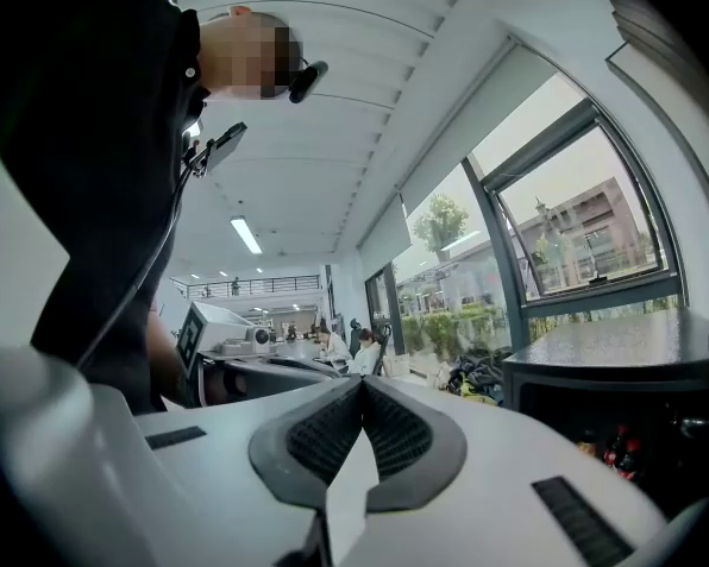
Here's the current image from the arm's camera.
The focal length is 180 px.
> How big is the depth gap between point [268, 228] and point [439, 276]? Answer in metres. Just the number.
1.23
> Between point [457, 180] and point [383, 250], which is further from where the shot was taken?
point [383, 250]
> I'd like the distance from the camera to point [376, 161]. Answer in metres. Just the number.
1.75
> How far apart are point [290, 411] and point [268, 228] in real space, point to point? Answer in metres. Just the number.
3.23
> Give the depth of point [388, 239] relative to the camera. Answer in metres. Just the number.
2.27
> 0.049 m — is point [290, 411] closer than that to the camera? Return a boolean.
false
